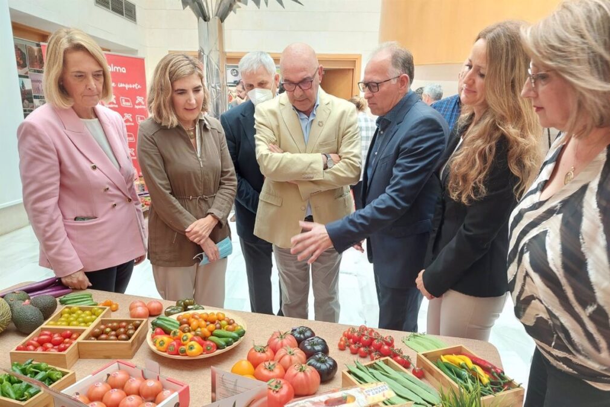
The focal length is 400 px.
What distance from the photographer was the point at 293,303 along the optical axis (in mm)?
2496

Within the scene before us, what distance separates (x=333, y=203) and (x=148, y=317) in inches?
42.3

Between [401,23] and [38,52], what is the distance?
5258 millimetres

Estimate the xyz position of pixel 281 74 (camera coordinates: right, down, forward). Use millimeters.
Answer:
(-123, -666, 2061)

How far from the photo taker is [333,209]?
2.20 meters

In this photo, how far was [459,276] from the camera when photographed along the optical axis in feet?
5.12

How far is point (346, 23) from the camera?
763cm

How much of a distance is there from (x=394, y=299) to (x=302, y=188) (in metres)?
0.72

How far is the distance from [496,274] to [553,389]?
59 cm

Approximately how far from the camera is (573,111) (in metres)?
0.87

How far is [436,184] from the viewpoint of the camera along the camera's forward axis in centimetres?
182

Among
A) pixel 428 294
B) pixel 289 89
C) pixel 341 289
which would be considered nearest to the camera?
pixel 428 294

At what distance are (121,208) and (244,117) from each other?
0.94 metres

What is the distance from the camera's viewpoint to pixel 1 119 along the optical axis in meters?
4.84

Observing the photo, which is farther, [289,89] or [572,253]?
[289,89]

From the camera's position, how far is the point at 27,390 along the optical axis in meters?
1.12

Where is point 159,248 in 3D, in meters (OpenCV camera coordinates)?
(-0.75, 0.23, 2.06)

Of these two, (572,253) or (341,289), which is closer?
(572,253)

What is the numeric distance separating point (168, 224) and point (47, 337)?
0.74 meters

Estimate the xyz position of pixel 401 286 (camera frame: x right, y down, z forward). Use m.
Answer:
(0.45, 0.39, 1.88)

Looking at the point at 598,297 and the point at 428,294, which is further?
the point at 428,294

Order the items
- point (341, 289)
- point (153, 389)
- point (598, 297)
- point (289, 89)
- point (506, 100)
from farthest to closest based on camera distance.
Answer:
point (341, 289), point (289, 89), point (506, 100), point (153, 389), point (598, 297)

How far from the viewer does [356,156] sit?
2.10 meters
